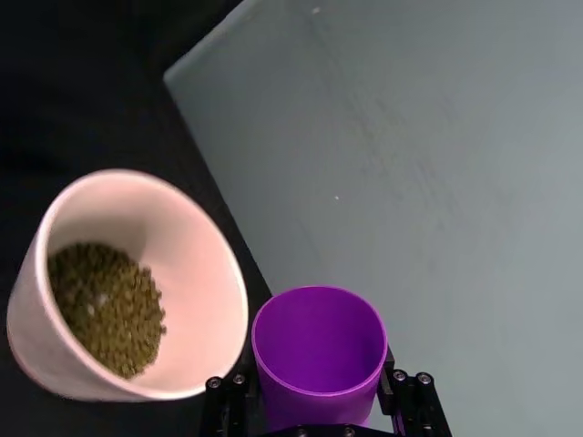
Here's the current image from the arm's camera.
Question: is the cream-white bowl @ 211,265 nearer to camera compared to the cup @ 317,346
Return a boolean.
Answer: false

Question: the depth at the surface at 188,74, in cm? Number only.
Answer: 80.0

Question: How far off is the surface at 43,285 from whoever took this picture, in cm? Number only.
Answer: 14.5

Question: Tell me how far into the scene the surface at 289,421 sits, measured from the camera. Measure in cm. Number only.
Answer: 13.1

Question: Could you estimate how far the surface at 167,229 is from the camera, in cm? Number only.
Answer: 25.4

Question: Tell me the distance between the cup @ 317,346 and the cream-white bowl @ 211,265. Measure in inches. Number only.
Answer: 4.8

